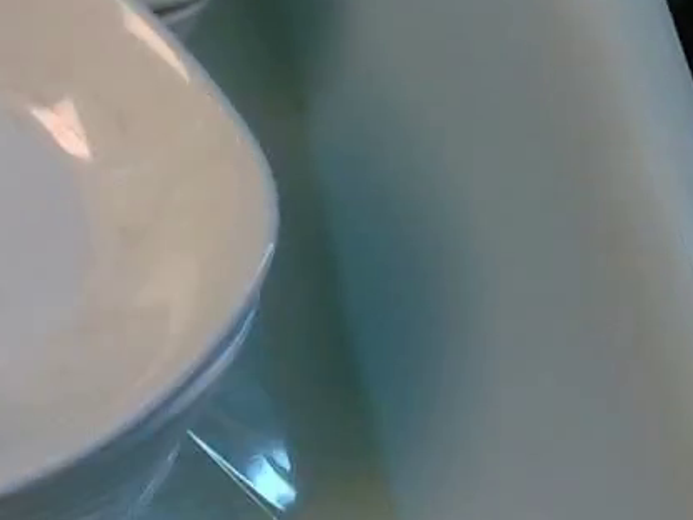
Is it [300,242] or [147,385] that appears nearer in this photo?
[147,385]

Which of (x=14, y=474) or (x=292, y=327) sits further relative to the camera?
(x=292, y=327)

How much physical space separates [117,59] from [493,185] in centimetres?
9.2

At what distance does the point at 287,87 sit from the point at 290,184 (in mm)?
32

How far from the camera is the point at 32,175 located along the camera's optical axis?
337mm

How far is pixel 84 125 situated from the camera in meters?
0.342

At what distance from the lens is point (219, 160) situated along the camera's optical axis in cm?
32.2

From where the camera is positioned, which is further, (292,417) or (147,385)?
(292,417)

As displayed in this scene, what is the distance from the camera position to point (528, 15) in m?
0.341

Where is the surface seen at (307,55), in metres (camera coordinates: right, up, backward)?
(-0.012, 0.061, -0.447)

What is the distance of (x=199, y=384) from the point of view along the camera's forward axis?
302mm

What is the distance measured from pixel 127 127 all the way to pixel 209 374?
66 mm

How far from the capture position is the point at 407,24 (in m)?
0.393

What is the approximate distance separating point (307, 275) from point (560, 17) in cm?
13.1

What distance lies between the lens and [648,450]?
0.305 m

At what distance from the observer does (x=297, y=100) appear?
1.469ft

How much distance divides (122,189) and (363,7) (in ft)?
0.356

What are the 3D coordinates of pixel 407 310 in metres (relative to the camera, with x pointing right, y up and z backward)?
(0.016, -0.013, -0.398)

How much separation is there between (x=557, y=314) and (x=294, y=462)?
0.353ft

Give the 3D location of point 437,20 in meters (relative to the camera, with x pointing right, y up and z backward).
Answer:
(0.023, 0.061, -0.378)

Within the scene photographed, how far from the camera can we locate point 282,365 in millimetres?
421
